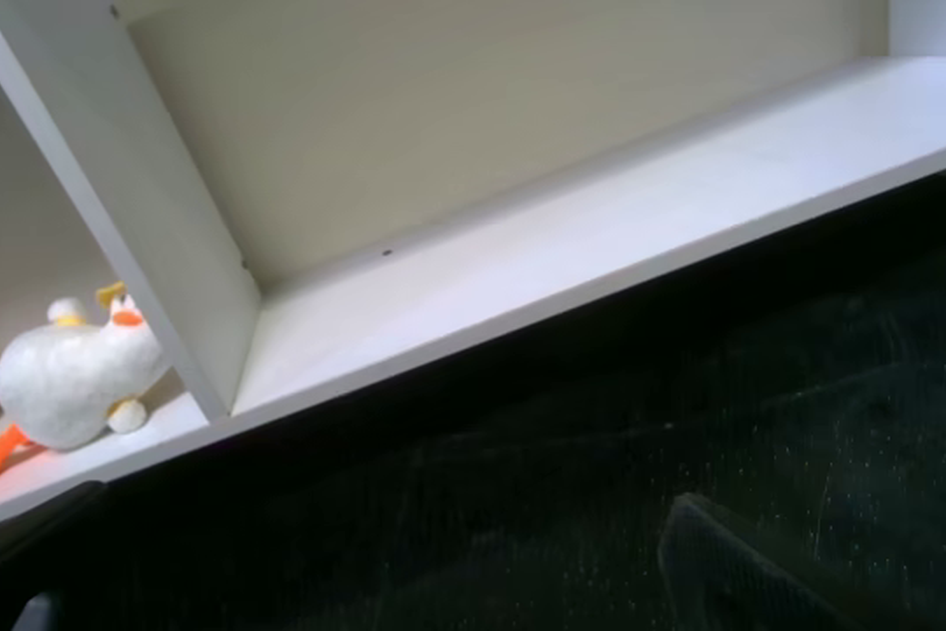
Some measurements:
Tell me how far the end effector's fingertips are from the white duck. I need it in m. roughly 0.304 m
